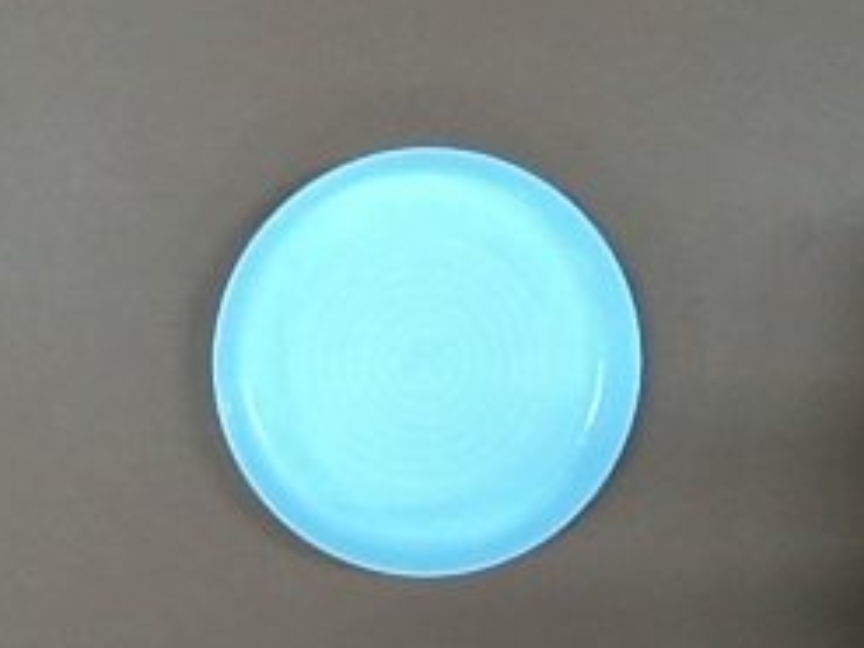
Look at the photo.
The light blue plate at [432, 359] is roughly 184 mm across.
